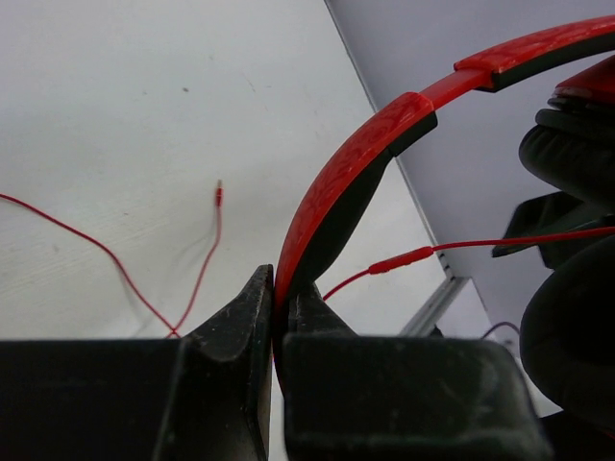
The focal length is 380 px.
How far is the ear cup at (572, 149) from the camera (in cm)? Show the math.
Physical size ≈ 2.3 cm
Endpoints: (564, 191), (579, 116)
Apparent size = √((579 - 564)² + (191 - 116)²) = 76 px
Depth = focal length · physical size / apparent size = 380 · 2.3 / 76 = 11.5 cm
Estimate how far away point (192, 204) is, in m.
0.459
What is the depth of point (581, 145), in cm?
11.0
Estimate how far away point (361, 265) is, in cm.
63.6
